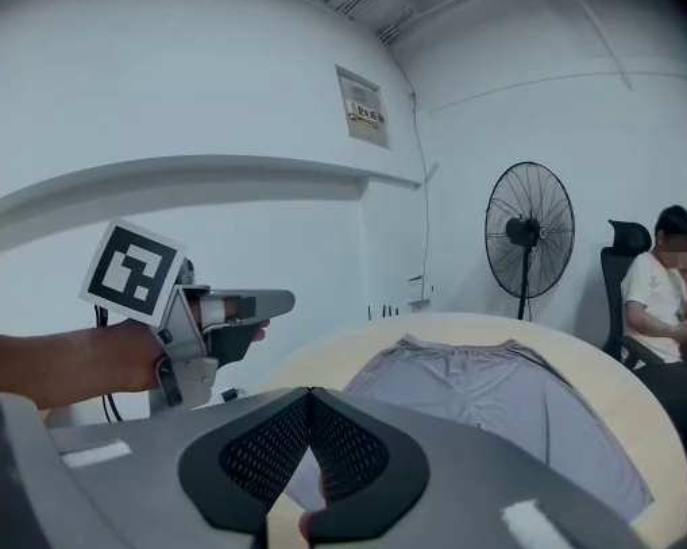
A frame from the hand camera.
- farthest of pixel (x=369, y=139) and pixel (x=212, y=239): pixel (x=369, y=139)
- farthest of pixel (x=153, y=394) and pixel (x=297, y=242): pixel (x=297, y=242)
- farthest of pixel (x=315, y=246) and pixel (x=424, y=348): pixel (x=315, y=246)
